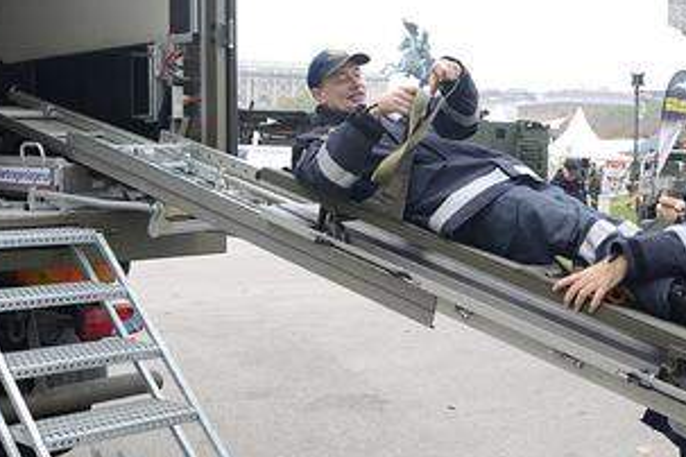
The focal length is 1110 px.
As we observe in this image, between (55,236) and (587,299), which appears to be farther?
(55,236)

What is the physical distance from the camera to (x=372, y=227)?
417 centimetres

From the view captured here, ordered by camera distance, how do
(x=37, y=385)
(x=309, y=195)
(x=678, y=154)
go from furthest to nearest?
(x=678, y=154), (x=37, y=385), (x=309, y=195)

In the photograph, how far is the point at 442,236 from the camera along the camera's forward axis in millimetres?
3918

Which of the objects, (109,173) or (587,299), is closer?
(587,299)

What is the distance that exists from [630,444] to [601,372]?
346 cm

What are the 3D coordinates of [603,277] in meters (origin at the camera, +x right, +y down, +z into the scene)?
(0.78, 0.15, 3.43)

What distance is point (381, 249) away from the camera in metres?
3.99

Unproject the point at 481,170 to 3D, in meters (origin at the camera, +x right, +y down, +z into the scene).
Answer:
(0.49, -0.20, 3.98)

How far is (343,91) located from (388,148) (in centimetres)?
39

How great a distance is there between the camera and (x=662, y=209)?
4.04 m

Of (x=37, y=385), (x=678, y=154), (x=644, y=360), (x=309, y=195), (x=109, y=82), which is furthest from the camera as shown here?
(x=678, y=154)

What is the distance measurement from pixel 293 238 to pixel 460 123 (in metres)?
0.74

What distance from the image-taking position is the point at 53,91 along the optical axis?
21.8ft

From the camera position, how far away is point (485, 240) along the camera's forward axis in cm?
391

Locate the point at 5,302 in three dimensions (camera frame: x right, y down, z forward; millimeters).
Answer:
(-1223, 267, 3937)

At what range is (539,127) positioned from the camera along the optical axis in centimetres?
2866

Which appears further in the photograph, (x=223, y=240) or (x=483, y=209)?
(x=223, y=240)

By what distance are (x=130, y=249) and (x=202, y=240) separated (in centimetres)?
44

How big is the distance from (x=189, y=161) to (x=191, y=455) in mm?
1666

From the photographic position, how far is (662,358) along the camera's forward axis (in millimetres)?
3402

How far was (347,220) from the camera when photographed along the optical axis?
165 inches

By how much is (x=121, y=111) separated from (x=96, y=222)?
1.49m
